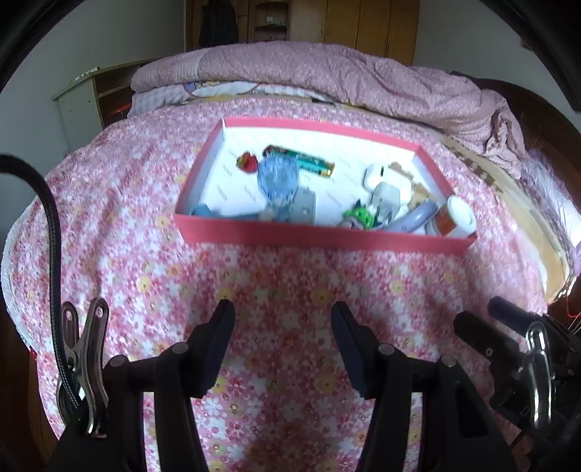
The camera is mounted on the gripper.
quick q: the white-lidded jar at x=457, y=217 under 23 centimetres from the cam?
Yep.
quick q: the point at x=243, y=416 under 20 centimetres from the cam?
Yep.
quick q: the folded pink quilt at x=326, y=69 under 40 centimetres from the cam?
Nope.
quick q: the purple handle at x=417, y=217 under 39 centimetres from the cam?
Yep.
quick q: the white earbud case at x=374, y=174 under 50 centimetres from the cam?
Yep.
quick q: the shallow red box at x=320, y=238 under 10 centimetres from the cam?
Nope.
